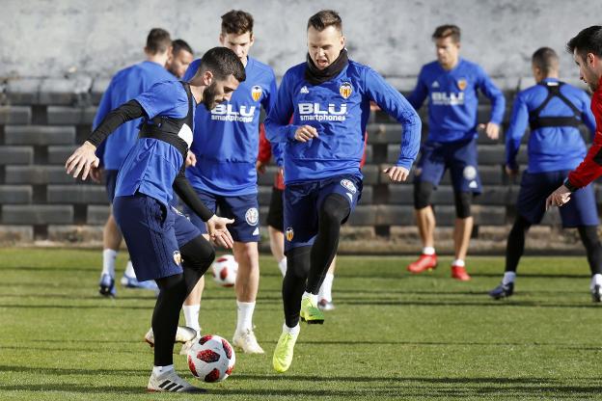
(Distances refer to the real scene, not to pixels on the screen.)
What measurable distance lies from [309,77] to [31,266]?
13843 millimetres

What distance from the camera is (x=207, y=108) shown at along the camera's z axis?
1395 centimetres

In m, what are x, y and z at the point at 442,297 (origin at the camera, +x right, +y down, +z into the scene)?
(1.27, 0.87, 23.64)

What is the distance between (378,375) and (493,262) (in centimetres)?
1624

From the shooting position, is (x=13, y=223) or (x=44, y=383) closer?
(x=44, y=383)

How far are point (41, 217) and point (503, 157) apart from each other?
6.10 meters

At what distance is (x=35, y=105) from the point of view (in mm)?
34625

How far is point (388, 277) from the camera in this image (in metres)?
27.4

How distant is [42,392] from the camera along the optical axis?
12945mm

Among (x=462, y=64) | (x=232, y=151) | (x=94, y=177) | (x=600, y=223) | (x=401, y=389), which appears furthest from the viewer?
(x=600, y=223)

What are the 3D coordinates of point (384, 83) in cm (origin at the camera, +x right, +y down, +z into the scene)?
(50, -70, 1576)

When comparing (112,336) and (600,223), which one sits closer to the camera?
(112,336)

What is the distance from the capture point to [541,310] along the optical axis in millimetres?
21594

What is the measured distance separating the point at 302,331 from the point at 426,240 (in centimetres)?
897

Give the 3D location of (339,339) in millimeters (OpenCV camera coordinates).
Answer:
(260, 949, 17922)

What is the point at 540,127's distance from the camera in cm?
2378

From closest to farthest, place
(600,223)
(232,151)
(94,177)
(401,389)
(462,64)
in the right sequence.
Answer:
(401,389) → (232,151) → (94,177) → (462,64) → (600,223)

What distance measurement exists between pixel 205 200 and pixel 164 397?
4.56 metres

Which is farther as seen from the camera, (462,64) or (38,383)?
(462,64)

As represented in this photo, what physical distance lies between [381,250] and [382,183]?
2.84 feet

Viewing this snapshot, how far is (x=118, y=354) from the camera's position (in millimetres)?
16234

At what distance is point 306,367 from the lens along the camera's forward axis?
1518 centimetres

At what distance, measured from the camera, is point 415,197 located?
2745 centimetres
